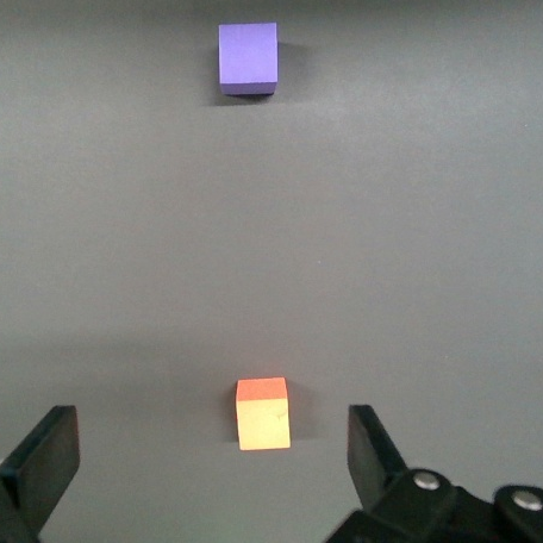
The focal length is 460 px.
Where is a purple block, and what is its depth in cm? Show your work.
Position in the image: (248, 48)
Edges: (248, 24), (248, 94)
Apparent size = 94 - 24 = 70 px
Physical size ≈ 7.1 cm
Depth = focal length × physical size / apparent size = 460 × 7.1 / 70 = 46.7 cm
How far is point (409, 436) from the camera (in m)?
0.60
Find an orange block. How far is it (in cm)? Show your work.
Position in the image: (261, 397)
Edges: (260, 378), (264, 448)
Apparent size = √((264 - 260)² + (448 - 378)²) = 70 px
Physical size ≈ 8.3 cm
Depth = focal length × physical size / apparent size = 460 × 8.3 / 70 = 54.5 cm
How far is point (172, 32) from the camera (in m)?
0.53
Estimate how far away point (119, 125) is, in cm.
55.1
